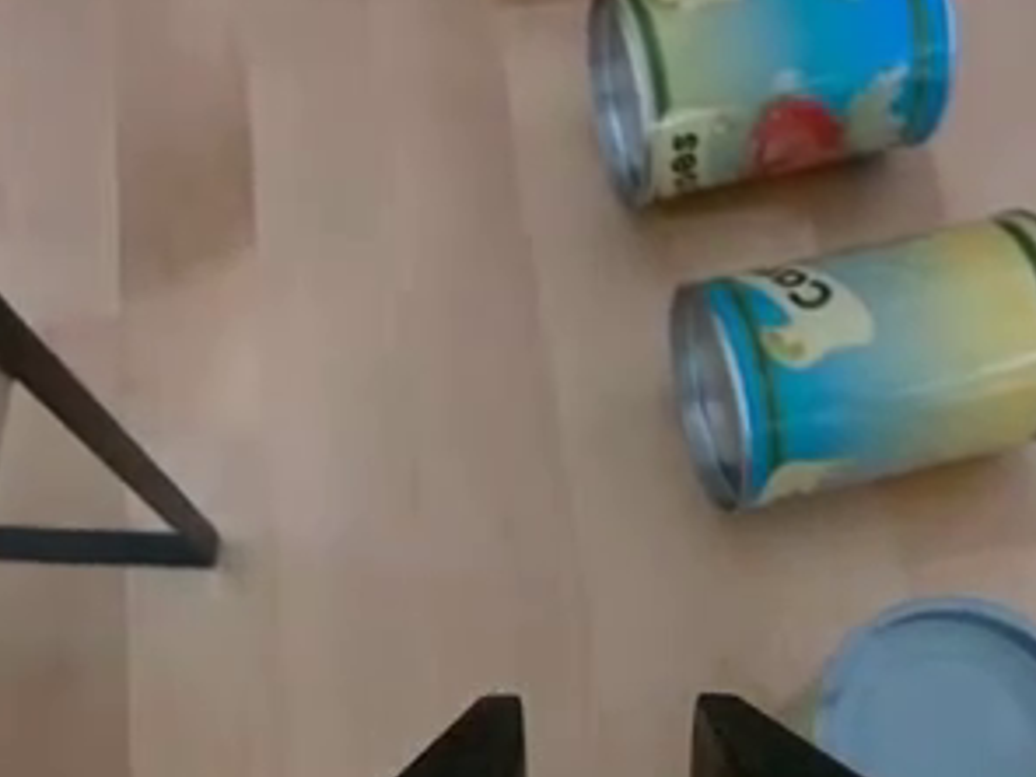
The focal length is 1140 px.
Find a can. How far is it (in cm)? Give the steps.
Location: (887, 358)
Endpoints: (858, 249), (907, 468)
Span in the image = √((907 − 858)² + (468 − 249)²) = 224 px
True span ≈ 6.1 cm
Distance = focal length × true span / span in the image = 1140 × 6.1 / 224 = 31.0 cm
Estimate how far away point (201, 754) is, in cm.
33.2
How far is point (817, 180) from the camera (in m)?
0.391
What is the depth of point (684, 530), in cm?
35.1
